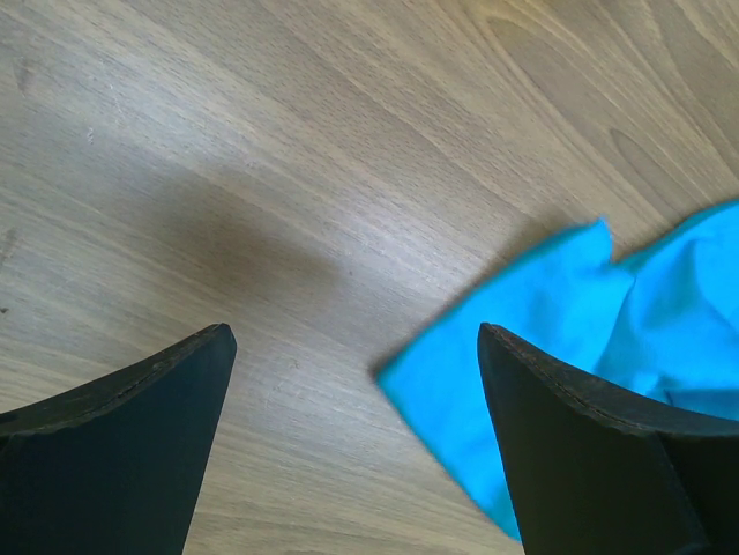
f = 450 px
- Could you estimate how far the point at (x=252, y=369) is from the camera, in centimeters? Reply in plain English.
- The point at (x=252, y=369) sits 20.5 cm from the camera.
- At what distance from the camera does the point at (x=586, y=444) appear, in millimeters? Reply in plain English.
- The distance between the lens and the point at (x=586, y=444) is 76 mm.
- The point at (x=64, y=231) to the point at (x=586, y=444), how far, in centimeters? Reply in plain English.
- The 3D distance between the point at (x=64, y=231) and the point at (x=586, y=444) comes to 18.5 cm.
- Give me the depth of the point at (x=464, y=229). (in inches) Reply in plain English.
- The range from the camera to the point at (x=464, y=229) is 9.0 in.
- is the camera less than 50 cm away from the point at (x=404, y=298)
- Yes
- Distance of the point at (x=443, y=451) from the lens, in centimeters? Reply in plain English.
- The point at (x=443, y=451) lies at roughly 25.1 cm from the camera.
